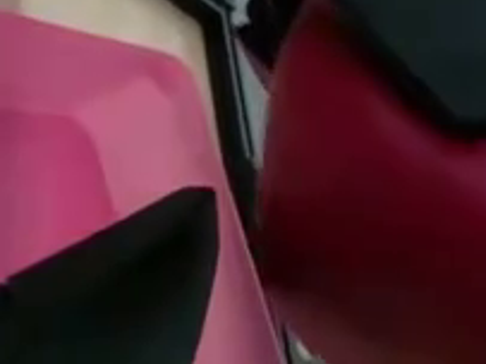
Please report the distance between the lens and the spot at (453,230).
7.8 cm
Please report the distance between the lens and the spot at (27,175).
41.1 cm
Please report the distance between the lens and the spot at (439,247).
8.0 cm
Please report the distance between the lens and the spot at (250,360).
42.8 cm
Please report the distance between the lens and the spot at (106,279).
8.2 cm
